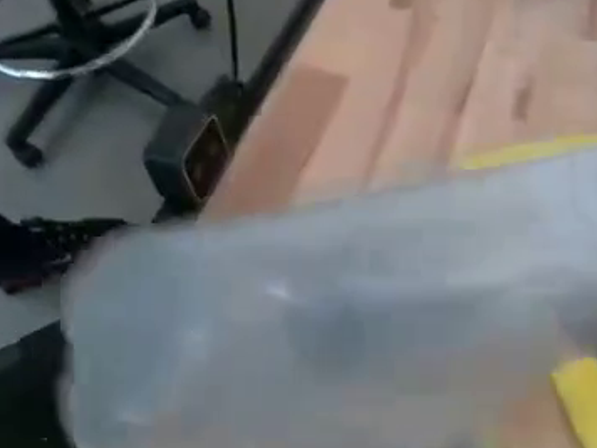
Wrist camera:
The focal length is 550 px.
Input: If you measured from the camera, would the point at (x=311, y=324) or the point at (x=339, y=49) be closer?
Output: point at (x=311, y=324)
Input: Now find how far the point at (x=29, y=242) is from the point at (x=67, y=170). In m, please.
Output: 0.29
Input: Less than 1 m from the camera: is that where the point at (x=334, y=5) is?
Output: yes
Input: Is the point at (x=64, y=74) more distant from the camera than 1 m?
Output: yes
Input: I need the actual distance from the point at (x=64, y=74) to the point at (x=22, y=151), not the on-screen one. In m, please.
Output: 0.24
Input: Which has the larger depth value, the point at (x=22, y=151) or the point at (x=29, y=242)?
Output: point at (x=22, y=151)
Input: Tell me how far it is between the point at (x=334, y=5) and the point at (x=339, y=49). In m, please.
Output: 0.06
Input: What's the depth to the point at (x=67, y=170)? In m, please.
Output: 1.49
